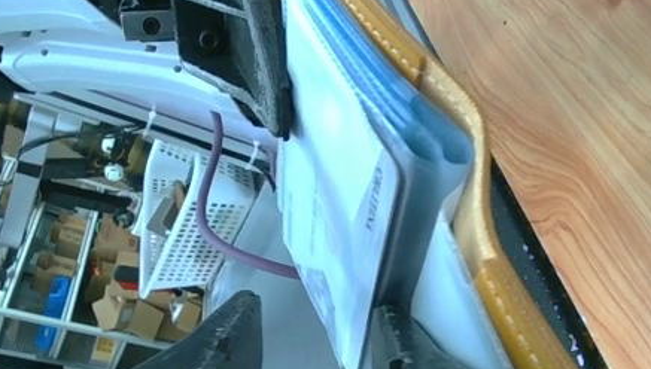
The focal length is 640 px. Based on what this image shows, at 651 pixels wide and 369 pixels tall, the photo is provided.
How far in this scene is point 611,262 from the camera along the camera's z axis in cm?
29.3

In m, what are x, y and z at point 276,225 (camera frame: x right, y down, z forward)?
(-0.059, 0.051, 0.784)

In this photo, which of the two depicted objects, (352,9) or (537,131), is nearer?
(352,9)

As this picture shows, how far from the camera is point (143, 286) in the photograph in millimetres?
954

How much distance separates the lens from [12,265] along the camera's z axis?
417.0 cm

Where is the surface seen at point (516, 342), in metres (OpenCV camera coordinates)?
(0.029, 0.024, 0.096)

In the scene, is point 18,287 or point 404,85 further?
point 18,287

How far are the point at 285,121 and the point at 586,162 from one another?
22.6cm

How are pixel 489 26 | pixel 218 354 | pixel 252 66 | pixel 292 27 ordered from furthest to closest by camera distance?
1. pixel 489 26
2. pixel 252 66
3. pixel 292 27
4. pixel 218 354

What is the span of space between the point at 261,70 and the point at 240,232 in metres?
0.787

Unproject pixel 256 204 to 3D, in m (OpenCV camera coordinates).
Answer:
(-0.095, 0.029, 0.898)

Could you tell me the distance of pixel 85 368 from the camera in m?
3.971

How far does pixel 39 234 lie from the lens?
4194 mm

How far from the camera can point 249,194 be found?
91.3cm

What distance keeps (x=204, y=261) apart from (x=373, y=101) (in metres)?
0.864

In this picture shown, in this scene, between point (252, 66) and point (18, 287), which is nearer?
point (252, 66)

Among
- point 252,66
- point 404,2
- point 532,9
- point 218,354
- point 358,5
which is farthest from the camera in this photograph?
point 404,2

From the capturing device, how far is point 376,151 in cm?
11.9

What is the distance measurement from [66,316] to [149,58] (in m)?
4.009

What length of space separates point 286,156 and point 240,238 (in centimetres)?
76.2

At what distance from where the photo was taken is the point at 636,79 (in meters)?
0.317

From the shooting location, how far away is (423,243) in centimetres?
12.1

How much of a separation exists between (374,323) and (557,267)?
0.756ft
